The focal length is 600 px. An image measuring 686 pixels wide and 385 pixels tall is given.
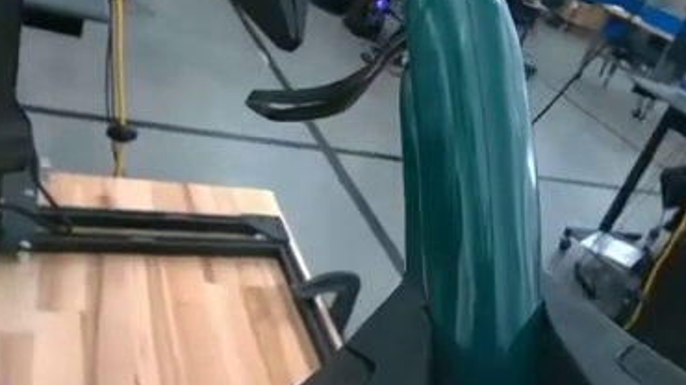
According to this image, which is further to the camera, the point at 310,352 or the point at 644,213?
the point at 644,213

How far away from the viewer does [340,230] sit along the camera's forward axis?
2686mm

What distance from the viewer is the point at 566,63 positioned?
19.618ft

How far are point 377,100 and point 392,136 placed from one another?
58.3cm

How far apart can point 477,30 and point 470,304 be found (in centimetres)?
4.1

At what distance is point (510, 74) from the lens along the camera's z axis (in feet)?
0.292

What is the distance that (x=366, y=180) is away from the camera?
3.180m

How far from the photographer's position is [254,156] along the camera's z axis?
120.33 inches

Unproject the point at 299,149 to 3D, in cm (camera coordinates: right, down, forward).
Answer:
(-22.0, -23.2, 326.1)

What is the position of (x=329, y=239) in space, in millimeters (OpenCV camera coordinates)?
(-50, 203, 2602)

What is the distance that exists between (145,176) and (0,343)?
206.0 cm

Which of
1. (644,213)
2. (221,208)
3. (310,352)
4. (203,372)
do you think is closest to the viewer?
(203,372)

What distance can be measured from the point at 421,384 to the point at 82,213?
32.30 inches

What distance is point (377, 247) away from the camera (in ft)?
8.696

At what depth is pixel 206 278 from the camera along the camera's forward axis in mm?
800

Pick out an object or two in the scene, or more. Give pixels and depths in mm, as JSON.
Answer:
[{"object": "smooth dark-green handle", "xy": [466, 132], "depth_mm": 86}]

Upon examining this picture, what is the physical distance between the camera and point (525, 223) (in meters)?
0.084

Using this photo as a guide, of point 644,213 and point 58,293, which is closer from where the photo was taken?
point 58,293
